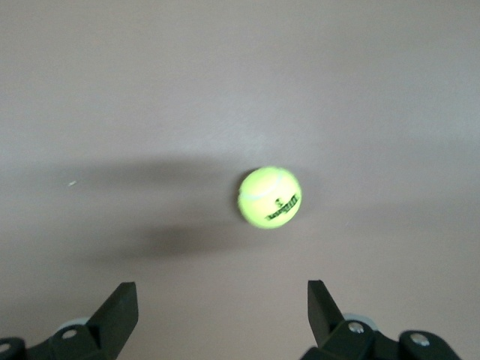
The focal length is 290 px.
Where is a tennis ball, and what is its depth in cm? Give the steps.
Pixel: (271, 191)
Edges: (238, 197), (301, 197)
Span in the image = 301 - 238 = 63 px
Actual span ≈ 6.8 cm
Depth = focal length · actual span / span in the image = 290 · 6.8 / 63 = 31.3 cm
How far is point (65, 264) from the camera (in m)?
0.34
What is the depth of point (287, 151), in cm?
36.0
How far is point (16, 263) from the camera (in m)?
0.33
